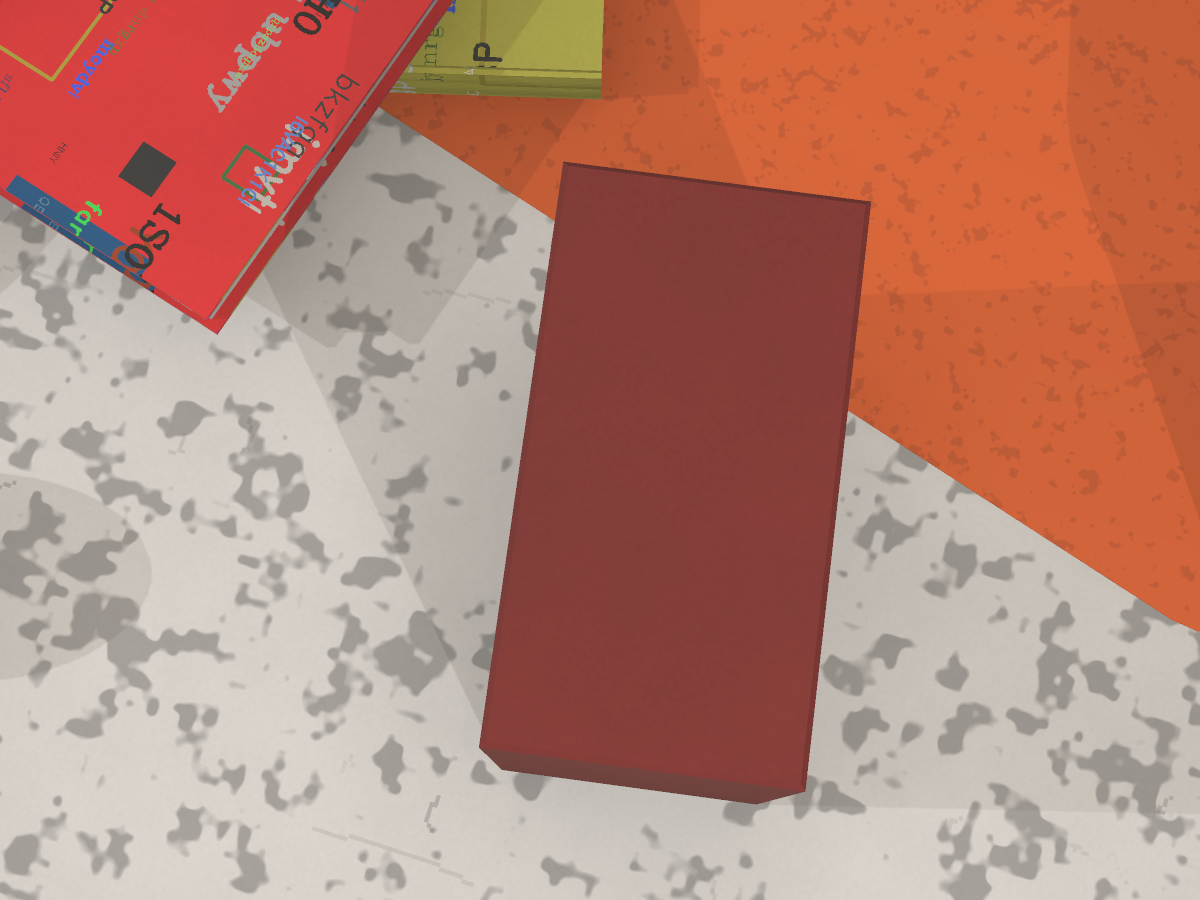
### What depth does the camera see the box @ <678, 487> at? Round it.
10 inches

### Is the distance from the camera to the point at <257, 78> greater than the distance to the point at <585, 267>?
yes

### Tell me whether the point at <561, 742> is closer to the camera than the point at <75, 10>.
yes

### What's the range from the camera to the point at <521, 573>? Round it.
10 inches

